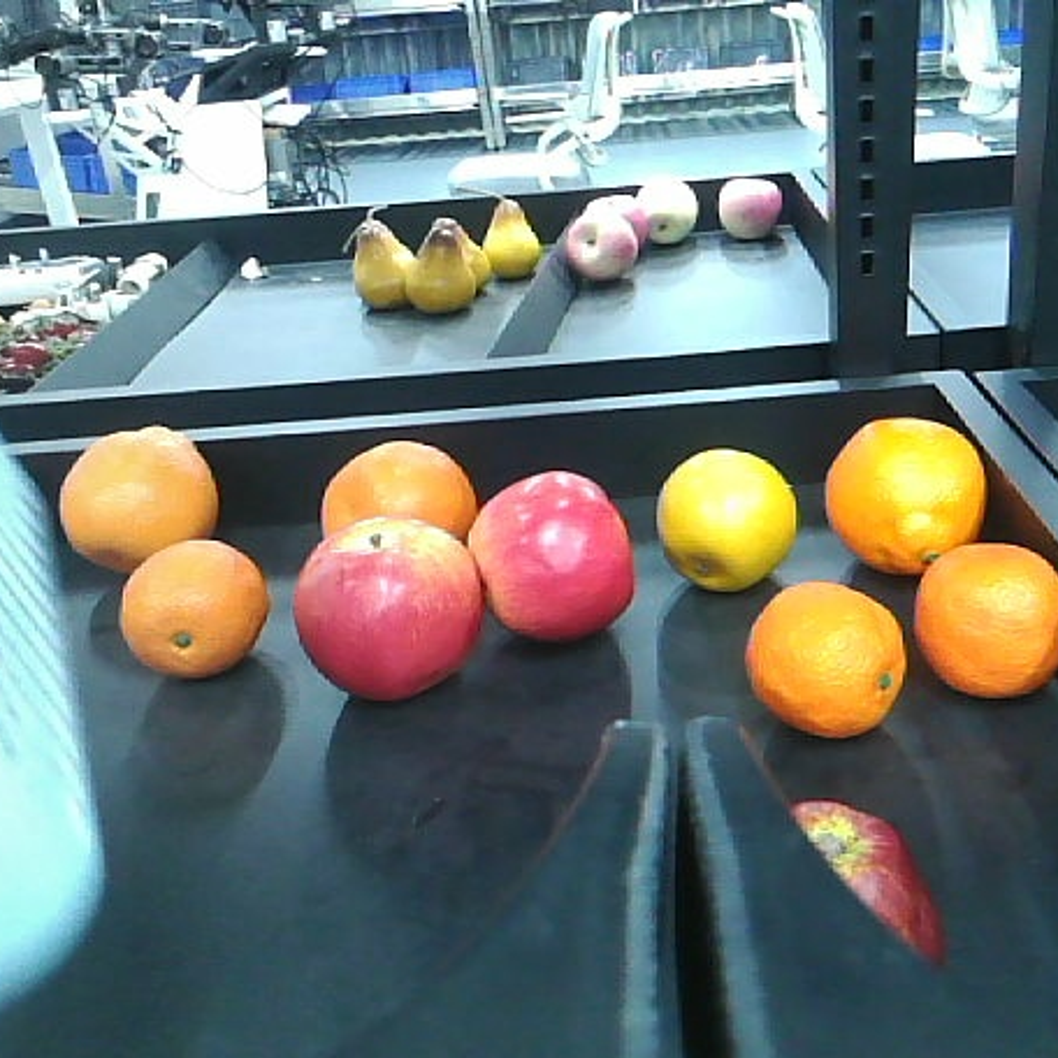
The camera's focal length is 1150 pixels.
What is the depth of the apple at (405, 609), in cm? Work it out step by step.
True span ~ 9.6 cm
Edge pixels: (293, 609), (483, 609)
Span in pixels = 483 - 293 = 190 px
Depth = focal length * true span / span in pixels = 1150 * 9.6 / 190 = 58.1 cm
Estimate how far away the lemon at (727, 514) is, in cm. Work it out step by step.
True span ~ 8.3 cm
Edge pixels: (727, 448), (727, 590)
Span in pixels = 590 - 448 = 142 px
Depth = focal length * true span / span in pixels = 1150 * 8.3 / 142 = 67.2 cm
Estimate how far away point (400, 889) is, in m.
0.488
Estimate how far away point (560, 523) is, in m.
0.612
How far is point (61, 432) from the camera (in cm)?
88.4
